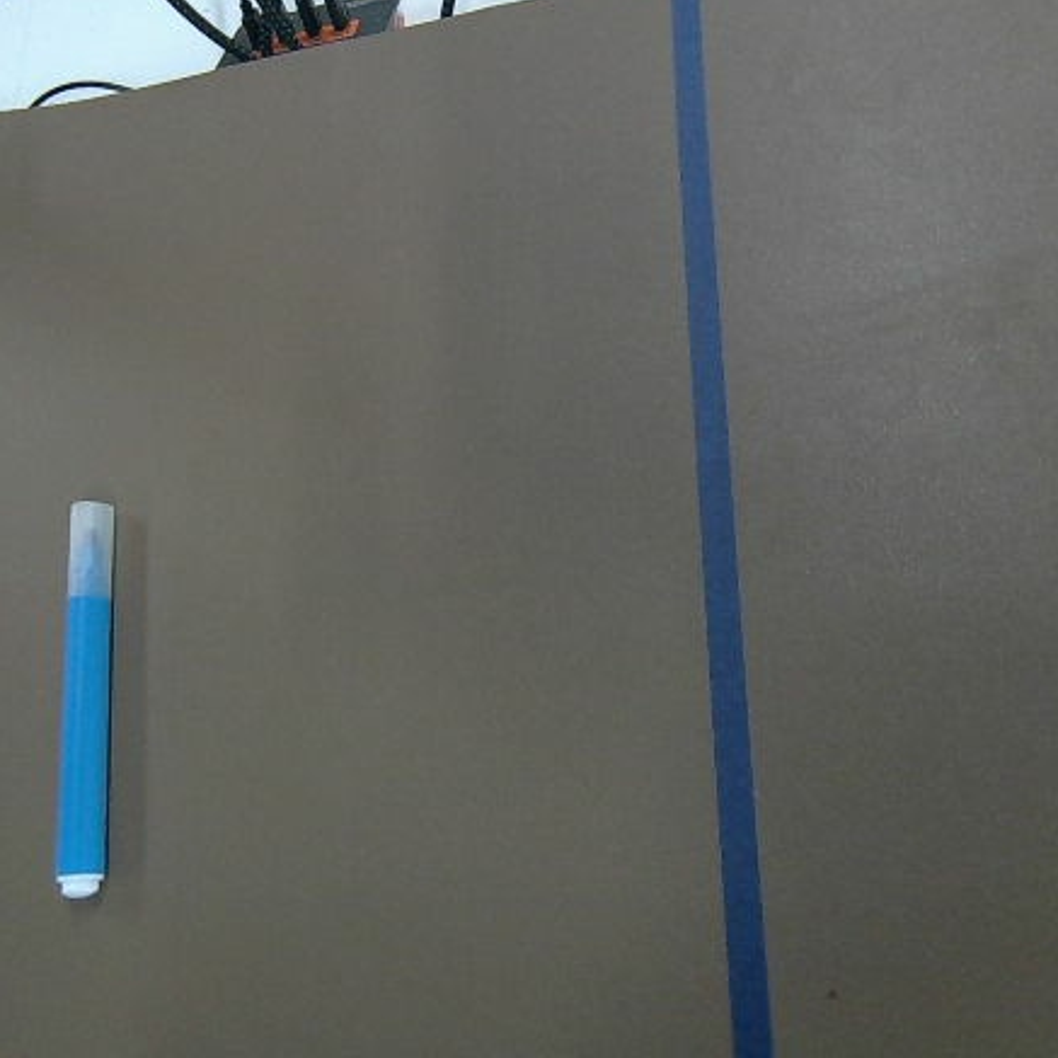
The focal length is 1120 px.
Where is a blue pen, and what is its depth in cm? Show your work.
Pixel: (88, 640)
Opposite edges: (80, 897), (92, 502)
Size in the image = √((92 − 80)² + (897 − 502)²) = 395 px
True size ≈ 13.4 cm
Depth = focal length × true size ÷ size in the image = 1120 × 13.4 ÷ 395 = 38.0 cm
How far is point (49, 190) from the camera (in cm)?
47.8
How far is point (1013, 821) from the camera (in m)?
0.289
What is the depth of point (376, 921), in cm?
33.4
